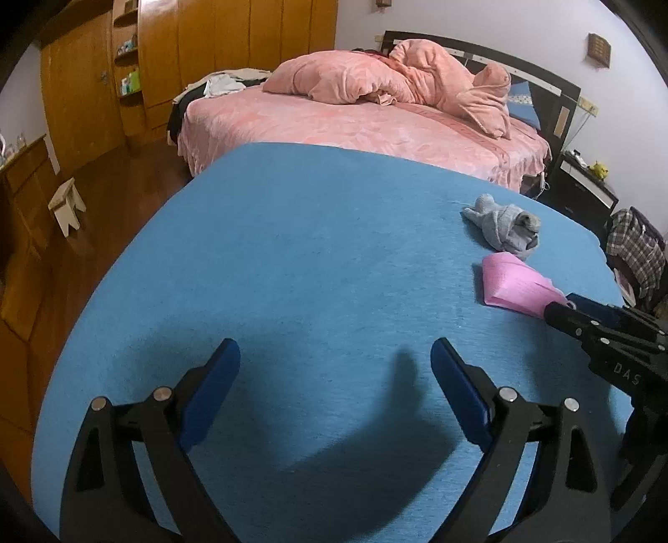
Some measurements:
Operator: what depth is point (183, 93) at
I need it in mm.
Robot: About 922 millimeters.
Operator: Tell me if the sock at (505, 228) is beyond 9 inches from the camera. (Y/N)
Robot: N.
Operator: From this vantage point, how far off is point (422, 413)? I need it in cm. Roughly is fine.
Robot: About 11 centimeters.
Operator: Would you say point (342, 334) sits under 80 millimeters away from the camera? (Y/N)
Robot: N.
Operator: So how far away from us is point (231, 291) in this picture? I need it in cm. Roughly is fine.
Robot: About 15 centimeters.
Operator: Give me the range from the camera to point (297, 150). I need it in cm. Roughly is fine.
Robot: About 30 centimeters.
